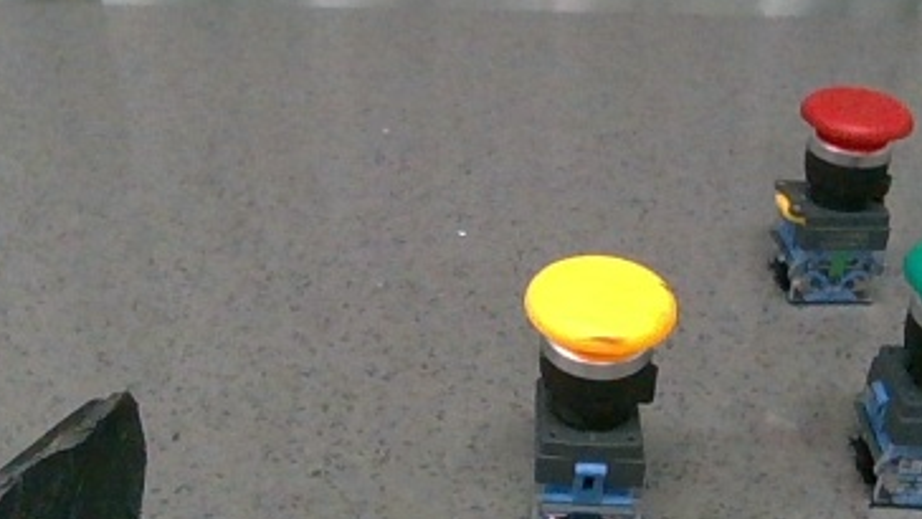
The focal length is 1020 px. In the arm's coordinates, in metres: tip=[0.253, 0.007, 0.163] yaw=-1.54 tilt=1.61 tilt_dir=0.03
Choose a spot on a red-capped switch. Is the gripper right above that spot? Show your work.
Red-capped switch: at (842, 193)
Where the gripper would land: below the image
Gap right in the image ≈ 0.135 m
Gap up in the image ≈ 0.243 m
Image right, in the arm's axes = (cos(yaw), sin(yaw)) = (cos(-1.54), sin(-1.54)) = (0.031, -1.000)
Image up, in the arm's axes = (-sin(yaw), cos(yaw)) = (1.000, 0.031)
Move = gap right * image right + gap up * image up = 0.135 * (0.031, -1.000) + 0.243 * (1.000, 0.031) = (0.247, -0.127) m
Goal = tip + move = (0.253, 0.007) + (0.247, -0.127) = (0.500, -0.120) m
Distance to move = sqrt(0.247^2 + (-0.127)^2) = 0.278 m
Lined up (within 0.02 m)? 0.278 >= 0.02, so no
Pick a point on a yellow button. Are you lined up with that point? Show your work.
Yellow button: at (601, 391)
Where the gripper would land: below the image
Gap right in the image ≈ 0.032 m
Gap up in the image ≈ 0.127 m
Image right, in the arm's axes = (cos(yaw), sin(yaw)) = (cos(-1.54), sin(-1.54)) = (0.031, -1.000)
Image up, in the arm's axes = (-sin(yaw), cos(yaw)) = (1.000, 0.031)
Move = gap right * image right + gap up * image up = 0.032 * (0.031, -1.000) + 0.127 * (1.000, 0.031) = (0.128, -0.028) m
Goal = tip + move = (0.253, 0.007) + (0.128, -0.028) = (0.381, -0.021) m
Distance to move = sqrt(0.128^2 + (-0.028)^2) = 0.131 m
Lined up (within 0.02 m)? 0.131 >= 0.02, so no
